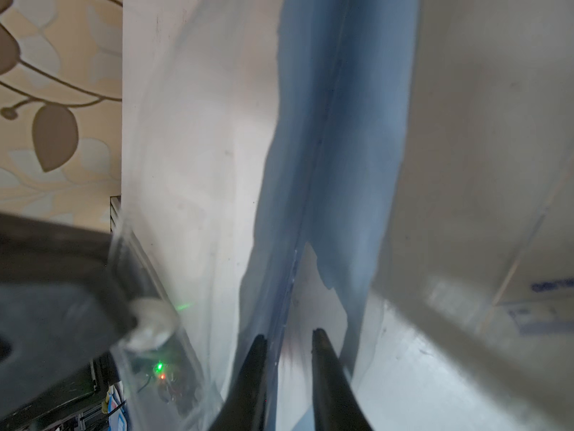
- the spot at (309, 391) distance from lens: 14 cm.
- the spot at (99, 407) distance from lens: 29 cm.
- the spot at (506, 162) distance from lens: 8 cm.
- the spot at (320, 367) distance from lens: 8 cm.
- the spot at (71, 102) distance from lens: 41 cm.
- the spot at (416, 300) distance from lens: 10 cm.
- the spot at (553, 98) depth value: 7 cm.
